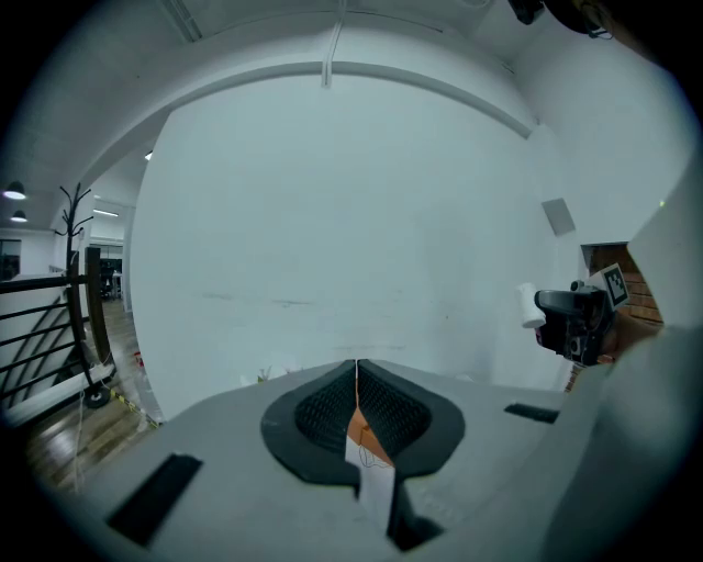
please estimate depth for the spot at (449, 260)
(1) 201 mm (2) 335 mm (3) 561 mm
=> 3
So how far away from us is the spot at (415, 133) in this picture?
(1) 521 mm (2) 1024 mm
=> 1
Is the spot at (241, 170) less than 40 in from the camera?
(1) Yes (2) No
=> 1
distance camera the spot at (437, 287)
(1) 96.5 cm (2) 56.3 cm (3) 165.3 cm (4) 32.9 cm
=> 2
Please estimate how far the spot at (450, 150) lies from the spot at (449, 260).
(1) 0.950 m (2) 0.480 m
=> 2
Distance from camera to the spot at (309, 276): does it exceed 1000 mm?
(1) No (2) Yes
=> 1
